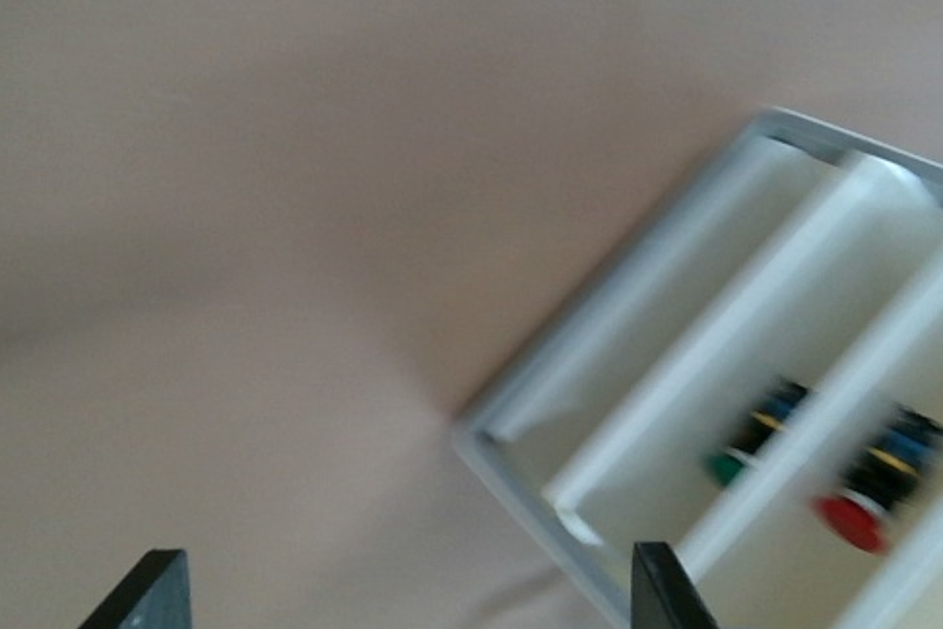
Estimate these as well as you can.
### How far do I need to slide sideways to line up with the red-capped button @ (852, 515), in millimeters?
Approximately 220 mm right.

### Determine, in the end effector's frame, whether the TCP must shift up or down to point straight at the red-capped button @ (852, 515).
It's down.

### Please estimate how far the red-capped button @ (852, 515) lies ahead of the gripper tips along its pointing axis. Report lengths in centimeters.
The red-capped button @ (852, 515): 23.1 cm.

